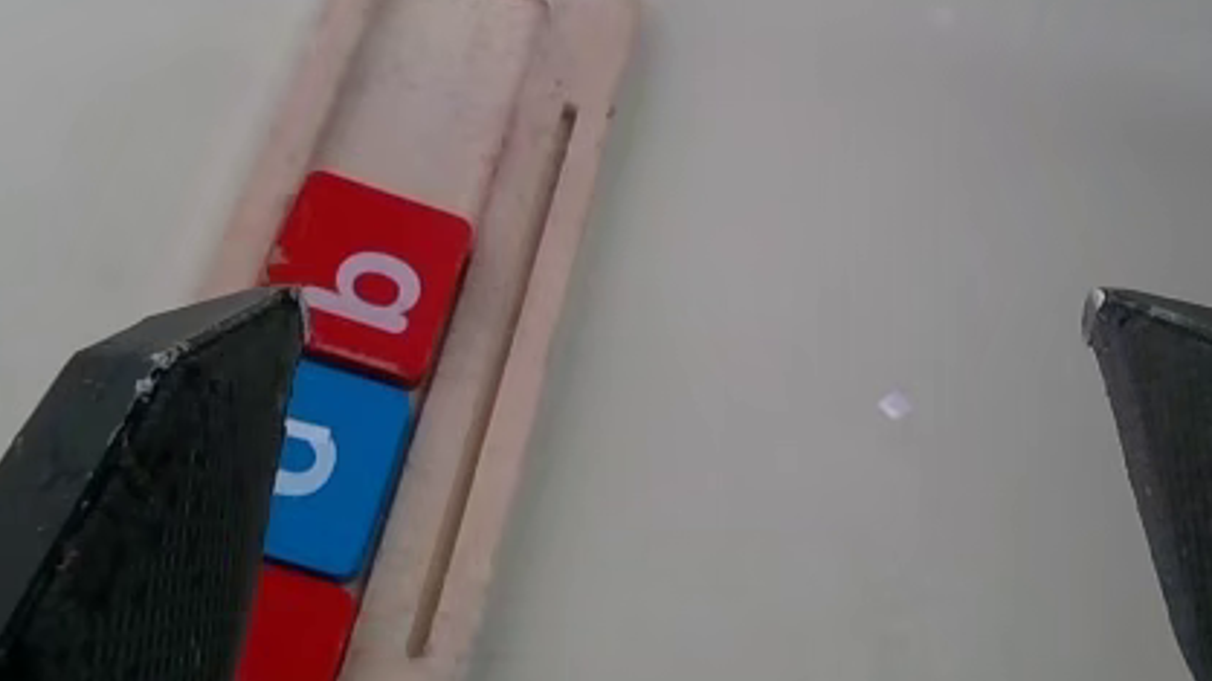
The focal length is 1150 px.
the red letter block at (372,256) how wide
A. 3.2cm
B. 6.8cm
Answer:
A
